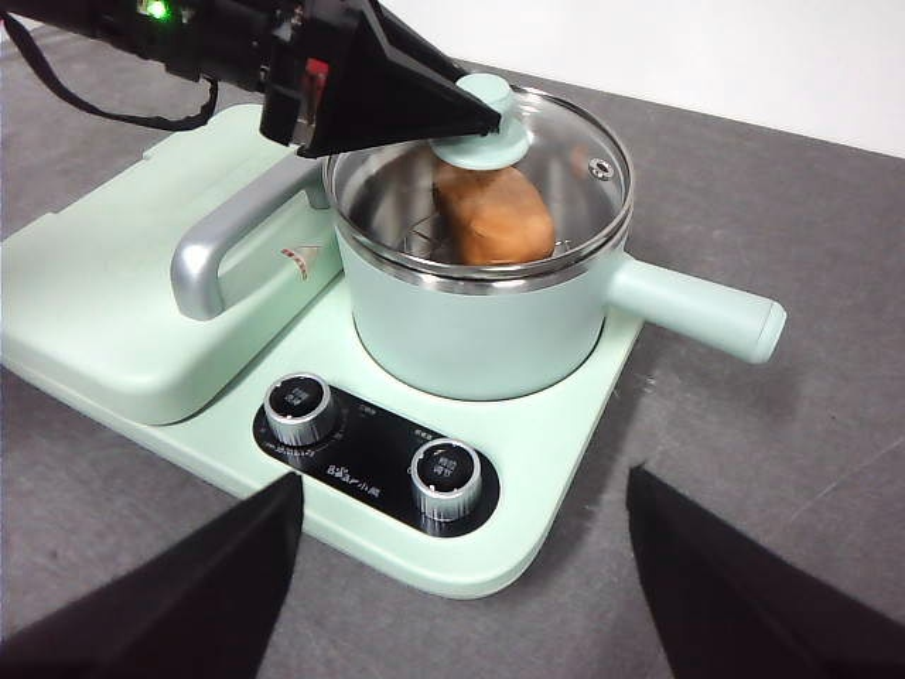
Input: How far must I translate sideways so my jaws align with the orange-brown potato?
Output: Right: 17 mm.
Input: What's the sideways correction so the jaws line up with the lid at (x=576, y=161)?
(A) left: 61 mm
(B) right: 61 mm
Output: (B)
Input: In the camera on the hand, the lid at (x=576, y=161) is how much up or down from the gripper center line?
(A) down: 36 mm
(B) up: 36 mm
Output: (B)
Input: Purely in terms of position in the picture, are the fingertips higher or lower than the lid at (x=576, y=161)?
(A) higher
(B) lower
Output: (B)
